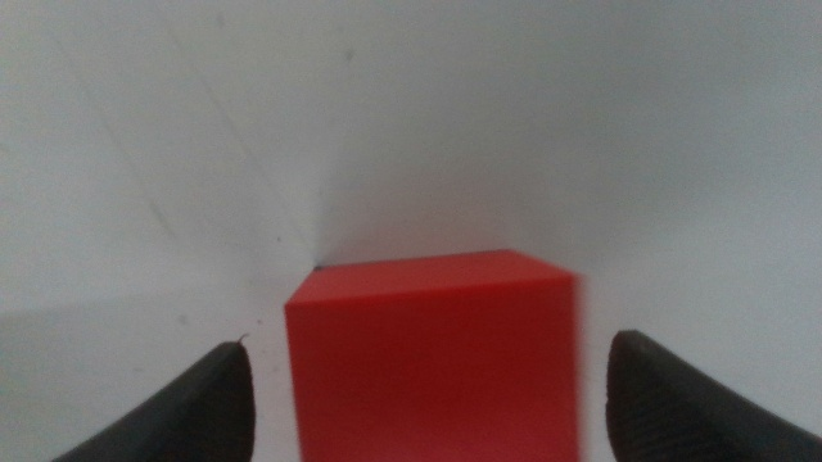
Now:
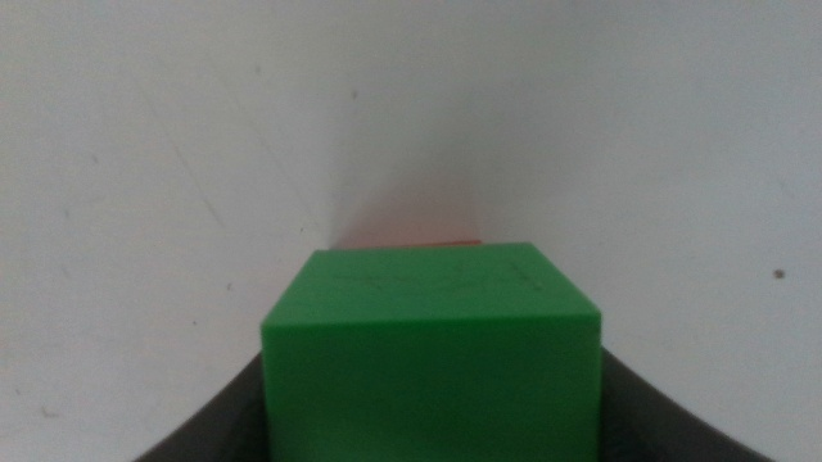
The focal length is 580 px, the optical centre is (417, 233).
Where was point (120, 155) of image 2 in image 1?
[42, 153]
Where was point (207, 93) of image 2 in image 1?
[152, 73]
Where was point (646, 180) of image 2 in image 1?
[684, 165]
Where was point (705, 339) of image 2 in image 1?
[767, 357]
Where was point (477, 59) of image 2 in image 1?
[477, 28]
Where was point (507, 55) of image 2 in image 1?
[513, 23]
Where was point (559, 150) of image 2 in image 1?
[579, 133]
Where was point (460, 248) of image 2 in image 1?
[467, 254]
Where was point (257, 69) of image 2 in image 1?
[214, 45]
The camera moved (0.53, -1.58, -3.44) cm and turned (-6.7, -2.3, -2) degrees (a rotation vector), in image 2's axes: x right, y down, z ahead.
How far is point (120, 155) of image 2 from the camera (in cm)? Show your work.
Match in image 1: (42, 153)
Lens distortion: small
With the camera's turn undone = (42, 153) rotated by (6.7, 2.3, 2) degrees = (70, 73)
Shift in y = 73 - 155 = -82 px
Pixels from centre = 73 - 233 = -160 px
Depth = (focal length × move down - pixels from centre × move ahead) / shift = (580 × (-1.58) - (-160) × (-3.44)) / (-82) = (-916.4 - 550.4) / (-82) = -1466.8 / (-82) = 17.9 cm
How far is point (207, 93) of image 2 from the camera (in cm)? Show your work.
Match in image 1: (152, 73)
Lens distortion: small
With the camera's turn undone = (152, 73) rotated by (6.7, 2.3, 2) degrees = (177, -8)
Shift in y = -8 - 93 = -101 px
Pixels from centre = -8 - 233 = -241 px
Depth = (focal length × move down - pixels from centre × move ahead) / shift = (580 × (-1.58) - (-241) × (-3.44)) / (-101) = (-916.4 - 829.04) / (-101) = -1745.44 / (-101) = 17.3 cm
